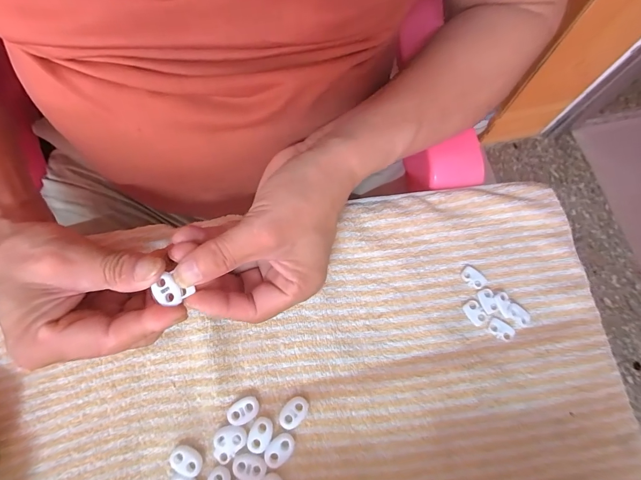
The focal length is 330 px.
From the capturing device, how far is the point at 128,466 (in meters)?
0.224

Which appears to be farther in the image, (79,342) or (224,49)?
(224,49)

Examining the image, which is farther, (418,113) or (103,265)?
(418,113)

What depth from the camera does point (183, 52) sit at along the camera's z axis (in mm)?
201

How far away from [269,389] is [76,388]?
13.9cm

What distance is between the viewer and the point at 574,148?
0.850m

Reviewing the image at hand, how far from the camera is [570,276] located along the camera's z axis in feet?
0.846

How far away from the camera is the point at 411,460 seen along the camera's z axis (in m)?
0.222

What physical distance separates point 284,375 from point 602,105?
1.027m

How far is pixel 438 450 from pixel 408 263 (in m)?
0.131

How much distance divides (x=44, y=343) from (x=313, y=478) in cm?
18.2

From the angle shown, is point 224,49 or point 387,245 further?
point 387,245

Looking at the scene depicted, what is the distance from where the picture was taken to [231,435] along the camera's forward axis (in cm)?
22.3

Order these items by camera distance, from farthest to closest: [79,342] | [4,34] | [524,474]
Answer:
[524,474]
[4,34]
[79,342]

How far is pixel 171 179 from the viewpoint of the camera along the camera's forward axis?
0.849ft

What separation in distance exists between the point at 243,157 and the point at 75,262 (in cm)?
12.9

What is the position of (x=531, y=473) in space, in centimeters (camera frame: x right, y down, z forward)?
(14.1, 15.7, 22.0)

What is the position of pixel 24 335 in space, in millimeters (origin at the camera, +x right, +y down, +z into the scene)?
(-157, 51, 175)

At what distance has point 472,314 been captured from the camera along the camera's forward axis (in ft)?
0.815

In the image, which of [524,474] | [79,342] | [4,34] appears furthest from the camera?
[524,474]

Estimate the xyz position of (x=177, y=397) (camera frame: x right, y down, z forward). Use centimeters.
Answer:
(-10.2, 11.2, 23.3)

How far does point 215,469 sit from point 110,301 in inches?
5.20

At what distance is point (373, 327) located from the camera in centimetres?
24.8
